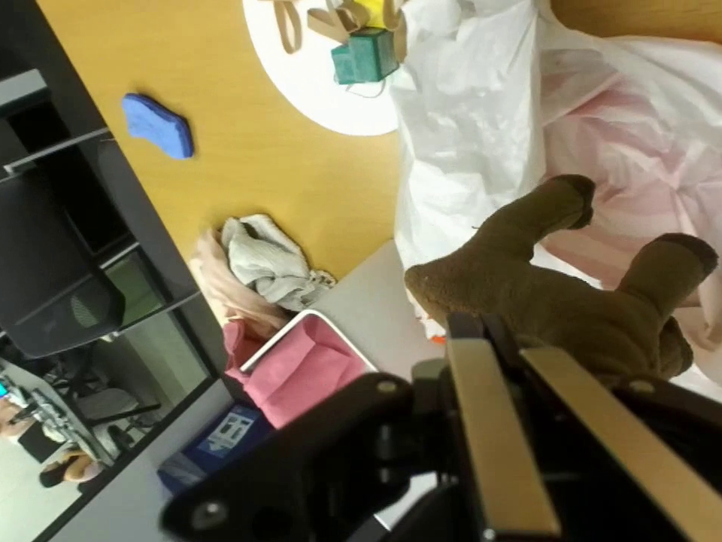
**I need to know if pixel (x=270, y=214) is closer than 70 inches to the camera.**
Yes

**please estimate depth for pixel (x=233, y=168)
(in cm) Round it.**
78 centimeters

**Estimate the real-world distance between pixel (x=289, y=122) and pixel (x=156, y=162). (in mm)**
330 millimeters

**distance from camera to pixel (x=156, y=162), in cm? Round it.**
89 centimeters

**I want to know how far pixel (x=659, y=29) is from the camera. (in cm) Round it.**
38 centimeters

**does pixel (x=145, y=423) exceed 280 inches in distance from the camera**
No

